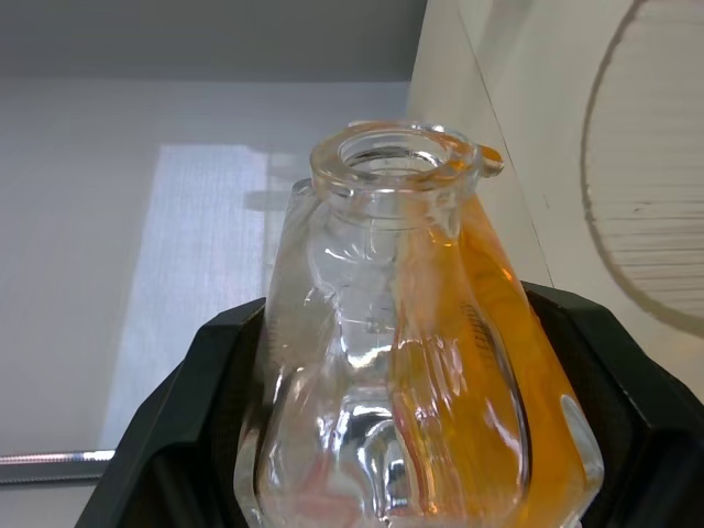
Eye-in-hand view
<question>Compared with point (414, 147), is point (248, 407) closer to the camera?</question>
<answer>Yes</answer>
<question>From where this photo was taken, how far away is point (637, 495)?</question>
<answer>Point (637, 495) sits about 2.4 inches away.</answer>
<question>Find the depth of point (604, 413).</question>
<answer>The depth is 2.5 inches.</answer>
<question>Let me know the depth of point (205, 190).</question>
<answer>31.1 inches.</answer>
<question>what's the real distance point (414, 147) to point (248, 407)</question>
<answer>Straight line: 2.5 inches.</answer>
